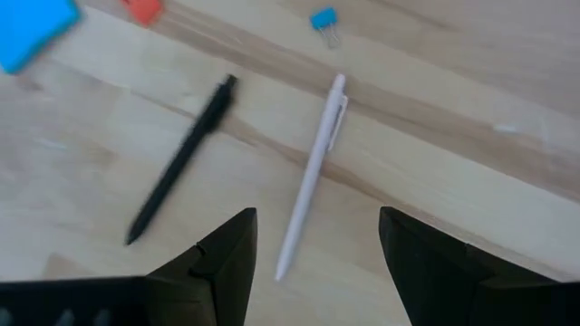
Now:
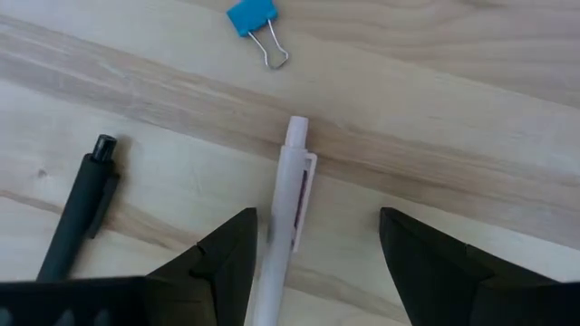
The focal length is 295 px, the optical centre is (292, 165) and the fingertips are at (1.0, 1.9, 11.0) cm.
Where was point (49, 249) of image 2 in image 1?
[183, 139]
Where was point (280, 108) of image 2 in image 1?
[331, 70]
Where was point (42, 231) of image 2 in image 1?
[180, 128]
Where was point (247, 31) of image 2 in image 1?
[318, 26]
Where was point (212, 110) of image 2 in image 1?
[291, 67]
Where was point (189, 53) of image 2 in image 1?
[283, 35]
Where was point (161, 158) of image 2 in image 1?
[258, 91]
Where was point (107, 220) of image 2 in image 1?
[220, 125]
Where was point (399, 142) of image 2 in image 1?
[395, 97]
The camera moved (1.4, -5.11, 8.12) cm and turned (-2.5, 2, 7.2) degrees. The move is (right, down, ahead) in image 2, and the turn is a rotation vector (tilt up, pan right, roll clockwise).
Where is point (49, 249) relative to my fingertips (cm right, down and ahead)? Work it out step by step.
In image 1: (183, 139)
Lens distortion: small
Without the rotation = (183, 139) rotated by (2.5, -2, -7.2) degrees = (167, 140)
Shift in x = 167 - 49 = 118 px
Pixels from centre = 167 - 292 = -125 px
Depth = (focal length · move right - pixels from centre · move ahead) / shift = (295 · 1.4 - (-125) · 8.12) / 118 = (413 - (-1015)) / 118 = 1428 / 118 = 12.1 cm
Right of the camera = (x - centre x) · depth / focal length = (49 - 292) · 12.1 / 295 = -10.0 cm
Down from the camera = (y - centre y) · depth / focal length = (249 - 165) · 12.1 / 295 = 3.4 cm
Offset = (right, down, depth) - fingertips = (-10.0, 3.4, 12.1) - (1.0, 1.9, 11.0) = (-11.0, 1.5, 1.1) cm
Between the fingers? no
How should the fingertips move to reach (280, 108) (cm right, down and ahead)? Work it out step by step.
In image 1: (331, 70)
Lens distortion: small
Without the rotation = (331, 70) rotated by (2.5, -2, -7.2) degrees = (308, 52)
Shift in y = 52 - 108 = -56 px
Pixels from centre = 52 - 165 = -113 px
Depth = (focal length · move down - pixels from centre · move ahead) / shift = (295 · (-5.11) - (-113) · 8.12) / (-56) = (-1507.45 - (-917.56)) / (-56) = -589.89 / (-56) = 10.5 cm
Right of the camera = (x - centre x) · depth / focal length = (280 - 292) · 10.5 / 295 = -0.4 cm
Down from the camera = (y - centre y) · depth / focal length = (108 - 165) · 10.5 / 295 = -2.0 cm
Offset = (right, down, depth) - fingertips = (-0.4, -2.0, 10.5) - (1.0, 1.9, 11.0) = (-1.4, -3.9, -0.5) cm
Between the fingers? no
